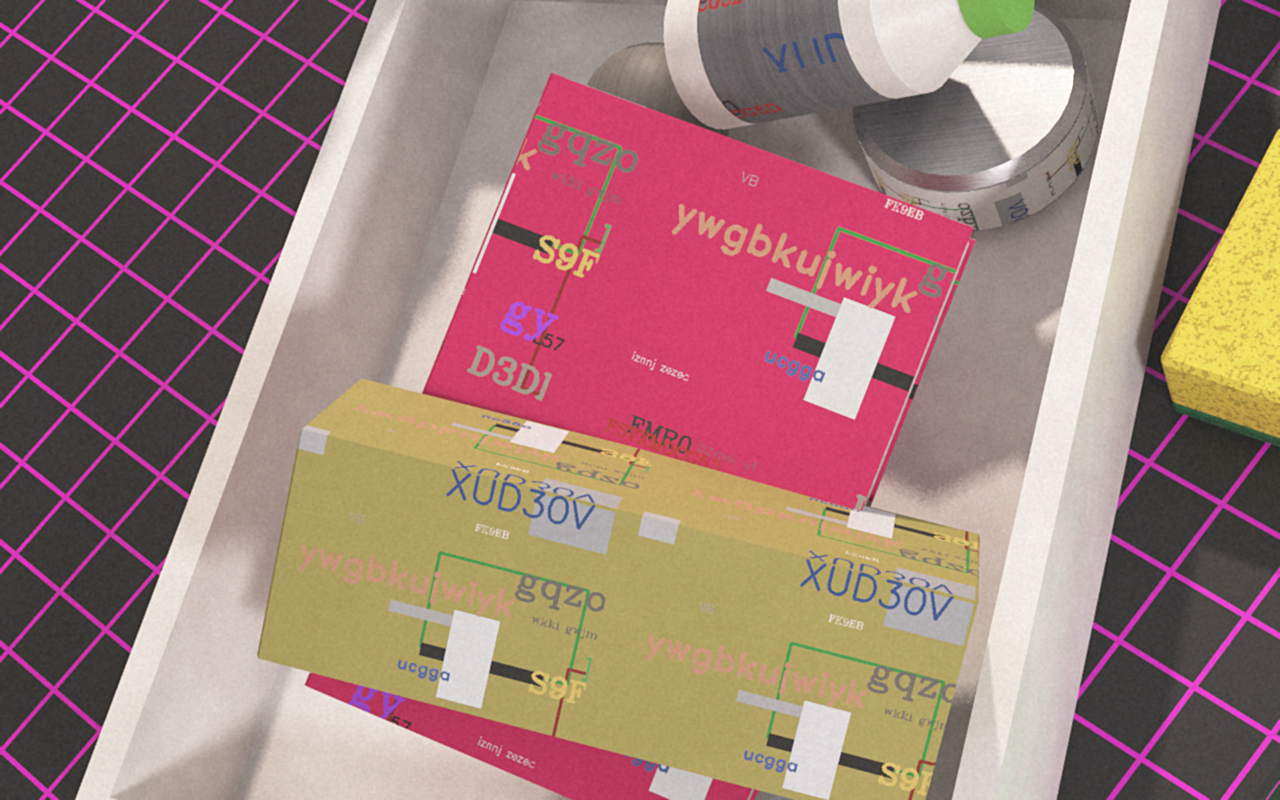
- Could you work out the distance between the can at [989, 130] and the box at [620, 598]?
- Approx. 25.1 centimeters
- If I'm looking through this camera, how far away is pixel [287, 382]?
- Approx. 88.4 centimeters
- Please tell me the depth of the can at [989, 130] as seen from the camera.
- Approx. 87.0 centimeters
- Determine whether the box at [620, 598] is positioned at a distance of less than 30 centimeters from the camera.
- Nope
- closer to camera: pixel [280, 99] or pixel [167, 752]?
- Pixel [167, 752]
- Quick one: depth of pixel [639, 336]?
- Approx. 78.4 centimeters
